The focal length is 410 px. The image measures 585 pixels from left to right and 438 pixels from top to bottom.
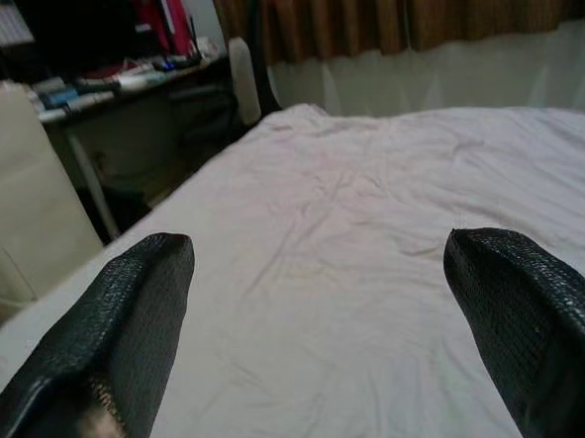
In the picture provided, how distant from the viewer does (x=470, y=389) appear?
0.390 meters

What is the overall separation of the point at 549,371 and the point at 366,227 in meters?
0.611

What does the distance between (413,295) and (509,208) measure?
0.266m

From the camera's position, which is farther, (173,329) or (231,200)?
(231,200)

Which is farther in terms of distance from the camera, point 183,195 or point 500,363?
point 183,195

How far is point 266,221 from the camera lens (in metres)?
0.735

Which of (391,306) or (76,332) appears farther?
(391,306)

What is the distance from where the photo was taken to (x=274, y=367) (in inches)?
18.08

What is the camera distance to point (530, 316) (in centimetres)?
6.9

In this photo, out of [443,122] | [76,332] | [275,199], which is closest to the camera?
[76,332]

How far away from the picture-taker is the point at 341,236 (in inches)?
25.99

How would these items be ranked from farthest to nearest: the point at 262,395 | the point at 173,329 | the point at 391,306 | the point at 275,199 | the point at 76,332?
the point at 275,199 → the point at 391,306 → the point at 262,395 → the point at 173,329 → the point at 76,332

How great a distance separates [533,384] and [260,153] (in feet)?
3.221

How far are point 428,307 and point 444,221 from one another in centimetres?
20.3

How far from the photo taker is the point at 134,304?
0.068 m

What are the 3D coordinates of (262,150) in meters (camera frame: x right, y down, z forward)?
(-0.077, -0.176, 1.034)

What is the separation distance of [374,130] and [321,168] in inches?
9.14

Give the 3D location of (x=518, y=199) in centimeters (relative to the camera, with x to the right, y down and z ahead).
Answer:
(38.1, -3.3, 67.0)

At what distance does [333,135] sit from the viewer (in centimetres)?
103.4

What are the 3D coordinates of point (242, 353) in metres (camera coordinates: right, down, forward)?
(-0.061, 0.162, 0.484)

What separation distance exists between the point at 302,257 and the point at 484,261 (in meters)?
0.546

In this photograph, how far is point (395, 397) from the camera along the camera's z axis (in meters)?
0.398

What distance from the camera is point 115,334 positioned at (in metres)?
0.062
